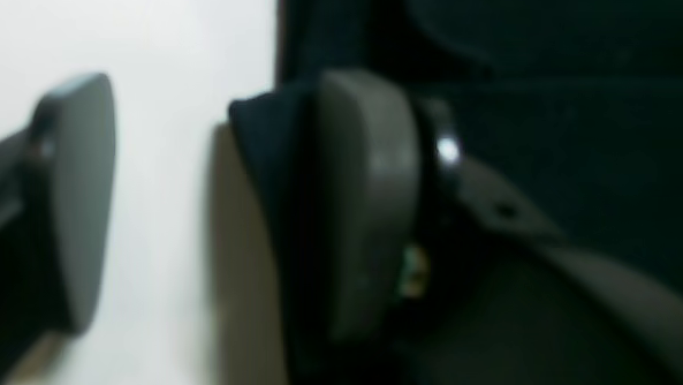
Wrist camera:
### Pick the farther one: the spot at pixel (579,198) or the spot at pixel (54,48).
the spot at pixel (579,198)

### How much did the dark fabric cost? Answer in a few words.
Can't tell from the photo.

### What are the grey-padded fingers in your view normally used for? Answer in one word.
Gripping

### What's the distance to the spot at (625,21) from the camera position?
approximately 16.8 centimeters

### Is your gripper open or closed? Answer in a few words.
It's open.

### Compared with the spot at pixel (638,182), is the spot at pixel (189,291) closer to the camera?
yes

